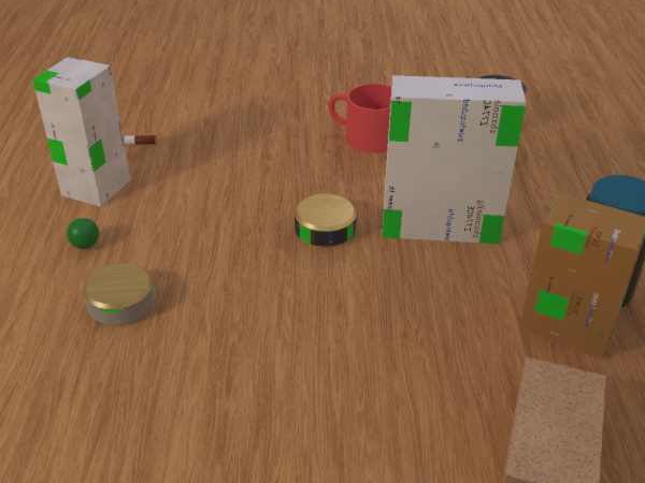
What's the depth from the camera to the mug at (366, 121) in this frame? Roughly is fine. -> Approximately 48 inches.
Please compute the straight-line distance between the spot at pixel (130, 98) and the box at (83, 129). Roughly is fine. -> Just about 14 inches.
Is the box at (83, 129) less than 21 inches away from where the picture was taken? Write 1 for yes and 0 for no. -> 0
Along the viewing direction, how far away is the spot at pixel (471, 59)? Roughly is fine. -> 60 inches, roughly.
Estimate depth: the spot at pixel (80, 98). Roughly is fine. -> Somewhere near 40 inches.
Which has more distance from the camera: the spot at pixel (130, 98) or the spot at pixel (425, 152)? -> The more distant is the spot at pixel (130, 98).
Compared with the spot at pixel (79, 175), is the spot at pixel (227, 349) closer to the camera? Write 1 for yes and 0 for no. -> 1
